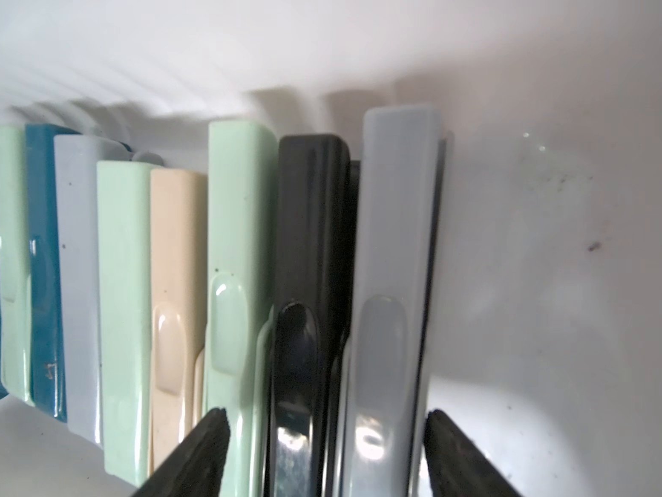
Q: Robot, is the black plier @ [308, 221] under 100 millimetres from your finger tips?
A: yes
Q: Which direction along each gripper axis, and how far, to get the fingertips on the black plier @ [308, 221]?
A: 5 millimetres to the left, 58 millimetres up, 18 millimetres forward
